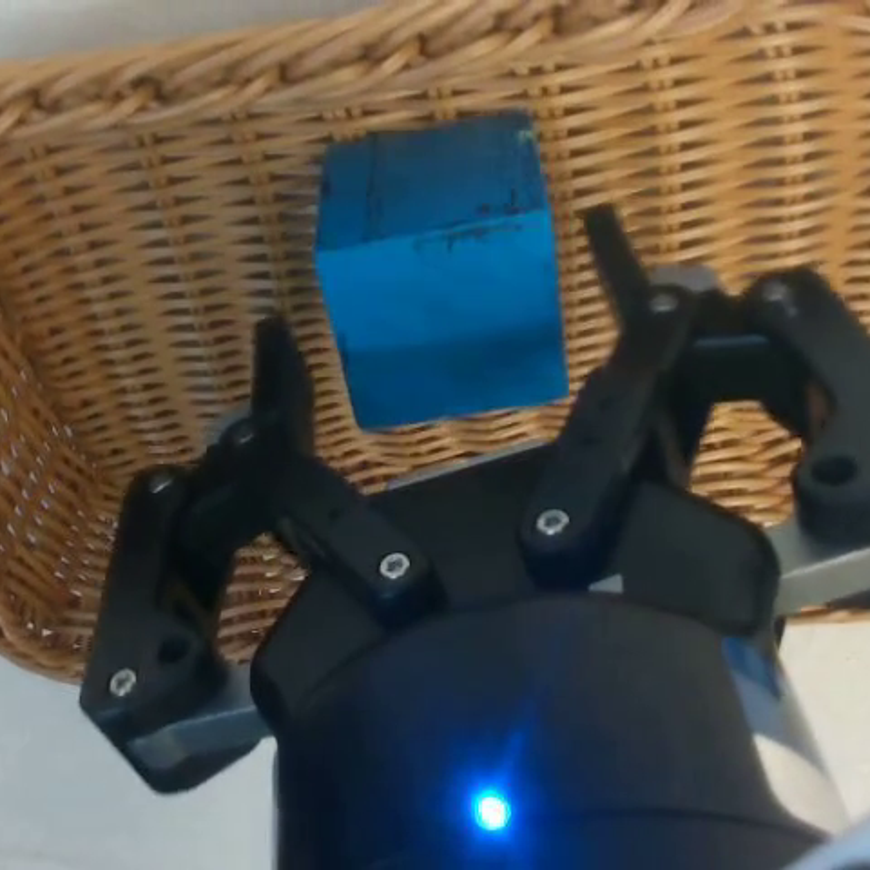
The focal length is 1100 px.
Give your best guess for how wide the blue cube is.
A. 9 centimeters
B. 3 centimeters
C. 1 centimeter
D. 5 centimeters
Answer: D
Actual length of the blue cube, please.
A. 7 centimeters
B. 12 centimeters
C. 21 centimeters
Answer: A
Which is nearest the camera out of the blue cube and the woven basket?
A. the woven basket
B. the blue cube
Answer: B
